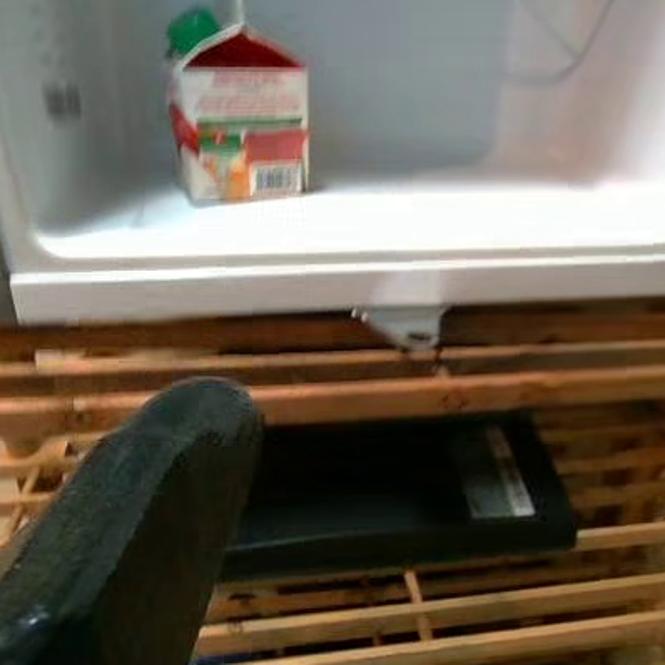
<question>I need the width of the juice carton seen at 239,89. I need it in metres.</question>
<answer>0.074 metres</answer>
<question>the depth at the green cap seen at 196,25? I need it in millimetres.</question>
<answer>354 millimetres</answer>
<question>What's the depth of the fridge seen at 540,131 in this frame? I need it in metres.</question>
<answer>0.510 metres</answer>
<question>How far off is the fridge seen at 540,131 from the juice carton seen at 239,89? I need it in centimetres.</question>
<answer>24.5 centimetres</answer>
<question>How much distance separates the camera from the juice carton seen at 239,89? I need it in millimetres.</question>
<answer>356 millimetres</answer>
